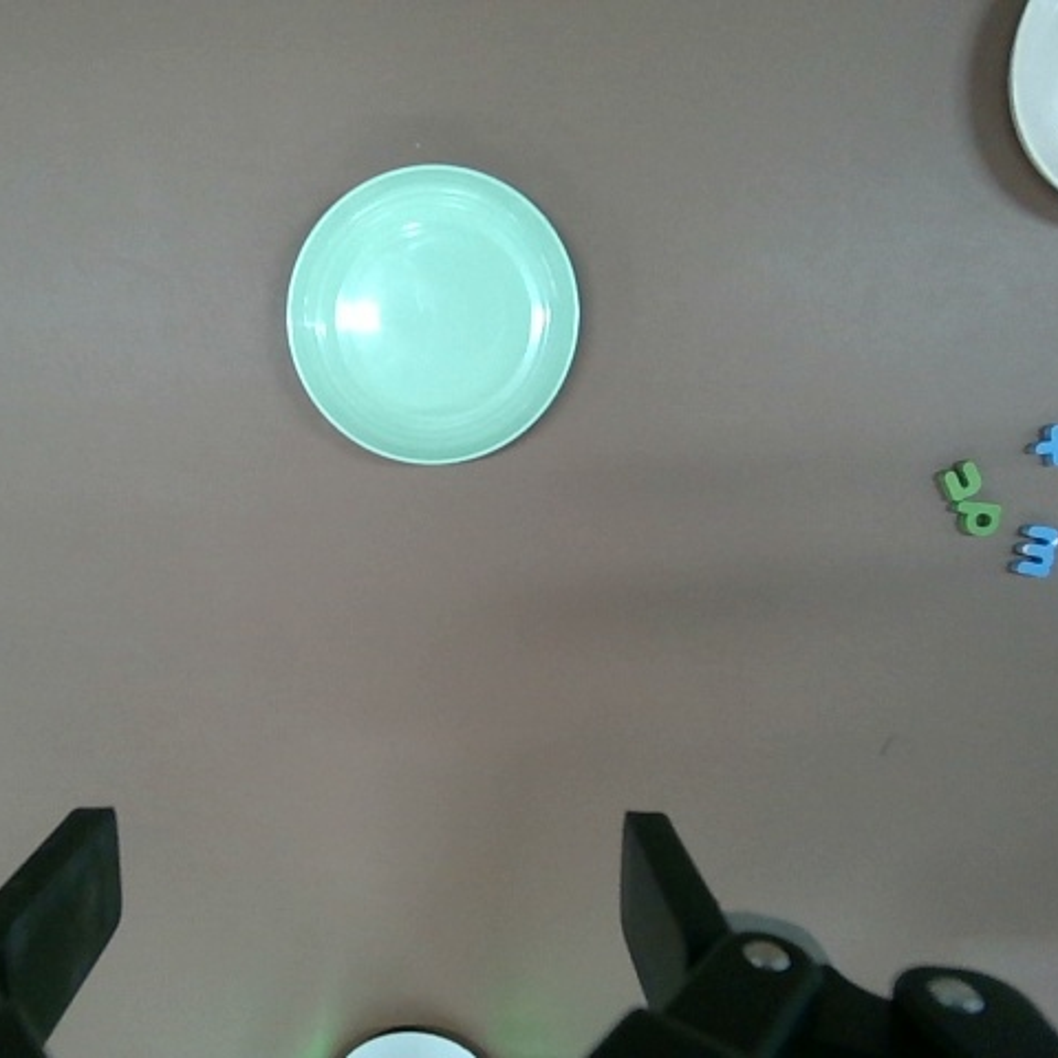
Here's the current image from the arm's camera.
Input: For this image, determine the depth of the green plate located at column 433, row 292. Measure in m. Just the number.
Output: 0.599
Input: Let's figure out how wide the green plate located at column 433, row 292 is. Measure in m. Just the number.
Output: 0.199
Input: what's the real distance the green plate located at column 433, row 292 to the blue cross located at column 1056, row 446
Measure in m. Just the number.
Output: 0.461
